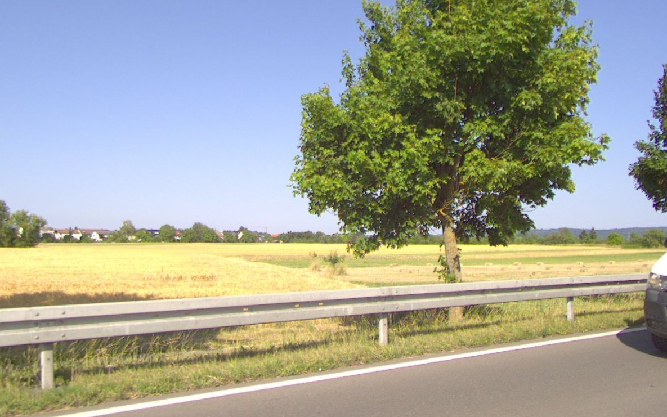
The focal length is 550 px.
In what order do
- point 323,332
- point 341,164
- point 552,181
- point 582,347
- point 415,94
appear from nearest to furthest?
point 582,347, point 415,94, point 341,164, point 552,181, point 323,332

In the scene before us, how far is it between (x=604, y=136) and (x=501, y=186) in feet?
7.73

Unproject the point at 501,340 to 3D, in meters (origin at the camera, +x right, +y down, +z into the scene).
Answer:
(2.16, 1.65, 7.49)

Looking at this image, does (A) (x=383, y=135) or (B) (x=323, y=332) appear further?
(B) (x=323, y=332)

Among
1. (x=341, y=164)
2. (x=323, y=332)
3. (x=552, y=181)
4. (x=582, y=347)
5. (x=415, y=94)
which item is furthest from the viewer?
(x=323, y=332)

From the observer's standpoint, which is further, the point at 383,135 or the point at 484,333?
the point at 383,135

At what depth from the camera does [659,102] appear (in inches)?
906

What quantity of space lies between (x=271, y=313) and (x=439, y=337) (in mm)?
2401

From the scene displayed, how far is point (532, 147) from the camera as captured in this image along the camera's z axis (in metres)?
10.1

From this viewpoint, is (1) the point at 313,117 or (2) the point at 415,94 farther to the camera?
(1) the point at 313,117

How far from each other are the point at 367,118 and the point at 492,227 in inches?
146

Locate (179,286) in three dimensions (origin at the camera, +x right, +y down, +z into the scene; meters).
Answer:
(-5.79, 2.82, 20.22)

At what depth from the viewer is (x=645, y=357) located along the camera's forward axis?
22.2 ft

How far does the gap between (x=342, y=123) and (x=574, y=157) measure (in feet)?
13.5

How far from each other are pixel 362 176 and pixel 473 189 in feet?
10.1

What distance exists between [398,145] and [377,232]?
173 cm

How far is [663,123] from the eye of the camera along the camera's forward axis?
20.6 m

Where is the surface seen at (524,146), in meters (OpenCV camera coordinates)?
(3.45, -1.08, 10.71)

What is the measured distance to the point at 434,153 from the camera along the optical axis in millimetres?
11055

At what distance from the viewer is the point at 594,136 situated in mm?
9635

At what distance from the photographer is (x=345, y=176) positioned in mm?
11301

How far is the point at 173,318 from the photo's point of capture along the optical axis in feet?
17.3

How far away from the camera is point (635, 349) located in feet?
23.4
